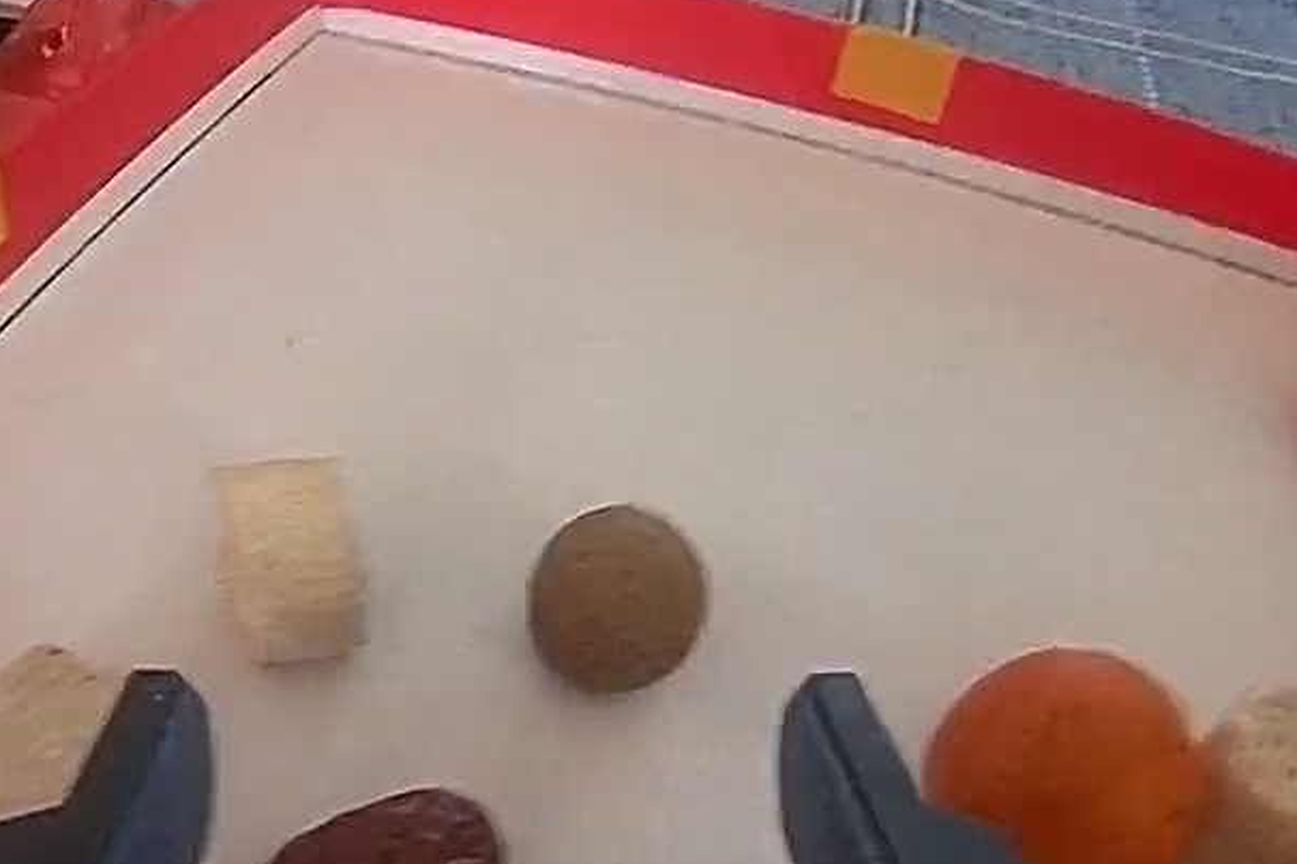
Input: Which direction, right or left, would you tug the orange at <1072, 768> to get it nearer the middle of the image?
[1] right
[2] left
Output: 2
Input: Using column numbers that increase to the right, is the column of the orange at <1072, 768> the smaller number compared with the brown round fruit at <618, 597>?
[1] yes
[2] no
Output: 2
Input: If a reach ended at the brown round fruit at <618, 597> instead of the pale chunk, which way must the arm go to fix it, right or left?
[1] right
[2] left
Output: 2
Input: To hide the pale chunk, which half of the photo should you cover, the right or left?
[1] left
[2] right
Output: 1
